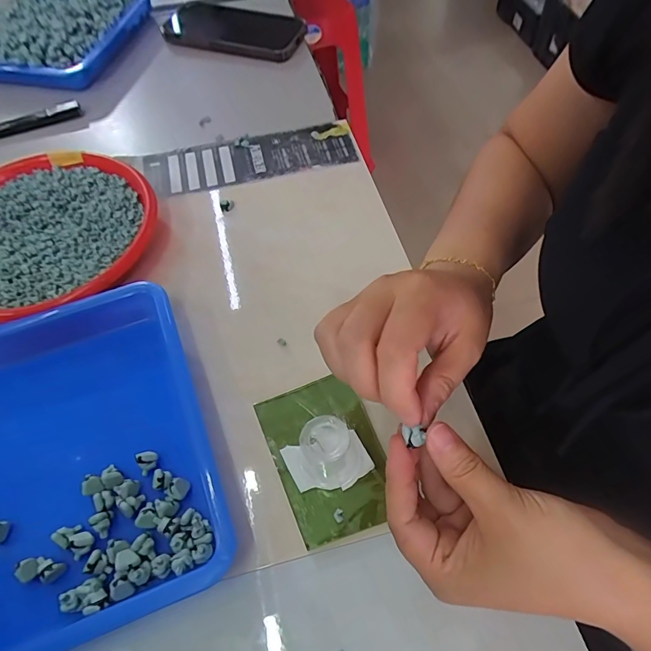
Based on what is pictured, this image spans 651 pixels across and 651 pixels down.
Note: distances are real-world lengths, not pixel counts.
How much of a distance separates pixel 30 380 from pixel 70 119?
0.31 m

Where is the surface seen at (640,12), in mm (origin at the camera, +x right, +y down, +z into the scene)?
(147, -142, 211)

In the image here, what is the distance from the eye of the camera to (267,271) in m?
0.36

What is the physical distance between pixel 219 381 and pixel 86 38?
1.516ft

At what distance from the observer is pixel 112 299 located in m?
0.32

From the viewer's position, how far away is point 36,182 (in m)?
0.40

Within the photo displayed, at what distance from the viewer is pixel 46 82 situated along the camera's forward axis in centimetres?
50.5

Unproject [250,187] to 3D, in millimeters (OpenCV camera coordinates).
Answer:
(-67, -122, 417)

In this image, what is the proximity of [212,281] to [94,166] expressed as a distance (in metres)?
0.16

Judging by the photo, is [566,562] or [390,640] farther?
[390,640]

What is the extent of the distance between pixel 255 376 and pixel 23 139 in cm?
37.8

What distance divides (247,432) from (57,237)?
0.23m

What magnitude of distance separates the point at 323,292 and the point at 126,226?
0.17 meters

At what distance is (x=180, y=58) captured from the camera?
0.56 m

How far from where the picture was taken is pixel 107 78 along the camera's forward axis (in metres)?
0.52

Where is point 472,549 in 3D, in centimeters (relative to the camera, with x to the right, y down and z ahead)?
(6.3, 9.6, 16.6)

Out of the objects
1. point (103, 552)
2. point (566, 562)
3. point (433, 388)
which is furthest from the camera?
point (103, 552)

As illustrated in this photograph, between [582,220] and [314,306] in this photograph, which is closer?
[582,220]

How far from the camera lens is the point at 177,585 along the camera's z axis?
0.20 m

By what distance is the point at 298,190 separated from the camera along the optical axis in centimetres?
41.2

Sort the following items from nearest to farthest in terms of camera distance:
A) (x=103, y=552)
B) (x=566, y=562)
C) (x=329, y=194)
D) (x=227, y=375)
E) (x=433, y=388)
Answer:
(x=566, y=562) < (x=433, y=388) < (x=103, y=552) < (x=227, y=375) < (x=329, y=194)

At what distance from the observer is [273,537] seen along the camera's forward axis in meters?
0.23
